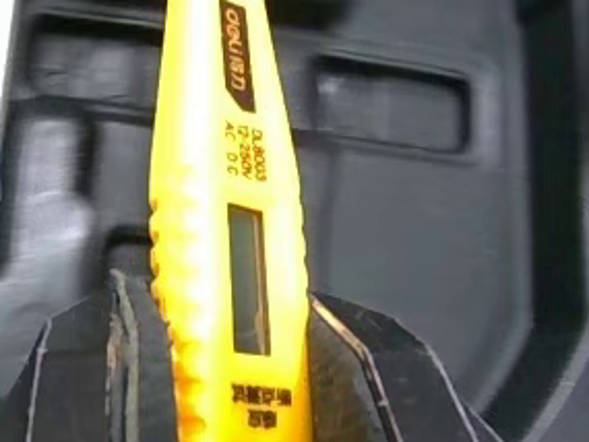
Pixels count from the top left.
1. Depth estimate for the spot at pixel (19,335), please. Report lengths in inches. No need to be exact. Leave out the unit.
4
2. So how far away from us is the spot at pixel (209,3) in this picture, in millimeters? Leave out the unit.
104
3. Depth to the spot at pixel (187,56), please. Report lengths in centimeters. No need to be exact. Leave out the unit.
10
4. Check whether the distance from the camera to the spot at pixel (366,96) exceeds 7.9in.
No.
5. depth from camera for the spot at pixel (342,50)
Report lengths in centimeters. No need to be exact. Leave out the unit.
14
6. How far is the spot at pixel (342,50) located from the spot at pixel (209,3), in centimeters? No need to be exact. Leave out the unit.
4
